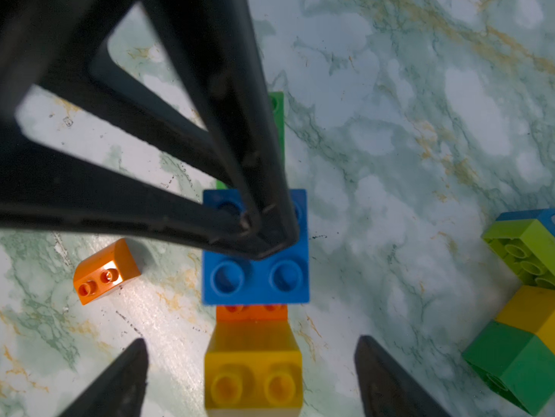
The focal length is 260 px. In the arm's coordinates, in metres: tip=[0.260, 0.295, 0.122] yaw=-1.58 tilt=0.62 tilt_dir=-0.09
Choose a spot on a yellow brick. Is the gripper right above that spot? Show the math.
Yellow brick: at (252, 378)
Where the gripper would land: (246, 352)
Gap right in the picture ≈ 0.001 m
Gap up in the picture ≈ 0.000 m
Picture right, in the arm's axes = (cos(yaw), sin(yaw)) = (cos(-1.58), sin(-1.58)) = (-0.009, -1.000)
Picture up, in the arm's axes = (-sin(yaw), cos(yaw)) = (1.000, -0.009)
Move = gap right × picture right + gap up × picture up = 0.001 × (-0.009, -1.000) + 0.000 × (1.000, -0.009) = (0.000, -0.001) m
Target = tip + move = (0.260, 0.295) + (0.000, -0.001) = (0.260, 0.294) m
Length of the move = √(0.000² + (-0.001)²) = 0.001 m
Lined up (within 0.02 m)? 0.001 < 0.02, so yes
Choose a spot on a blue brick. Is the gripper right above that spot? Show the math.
Blue brick: at (254, 277)
Where the gripper would land: (246, 352)
Gap right in the picture ≈ 0.001 m
Gap up in the picture ≈ 0.028 m
Picture right, in the arm's axes = (cos(yaw), sin(yaw)) = (cos(-1.58), sin(-1.58)) = (-0.009, -1.000)
Picture up, in the arm's axes = (-sin(yaw), cos(yaw)) = (1.000, -0.009)
Move = gap right × picture right + gap up × picture up = 0.001 × (-0.009, -1.000) + 0.028 × (1.000, -0.009) = (0.028, -0.001) m
Target = tip + move = (0.260, 0.295) + (0.028, -0.001) = (0.288, 0.294) m
Length of the move = √(0.028² + (-0.001)²) = 0.028 m
Lined up (within 0.02 m)? 0.028 ≥ 0.02, so no
